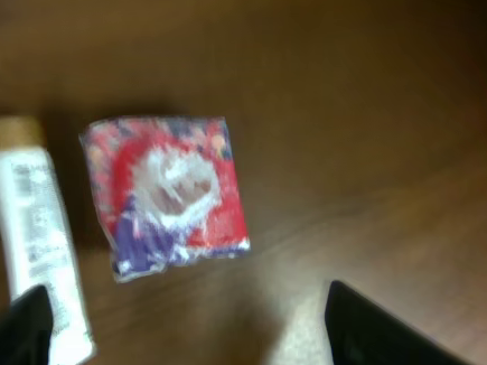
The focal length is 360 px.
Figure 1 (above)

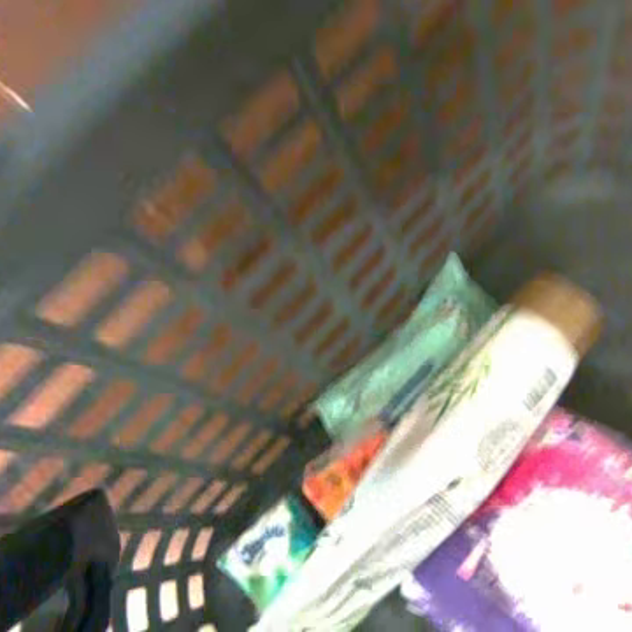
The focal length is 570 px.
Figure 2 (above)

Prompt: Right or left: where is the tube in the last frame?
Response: Right

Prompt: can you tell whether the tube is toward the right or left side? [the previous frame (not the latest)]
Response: Left

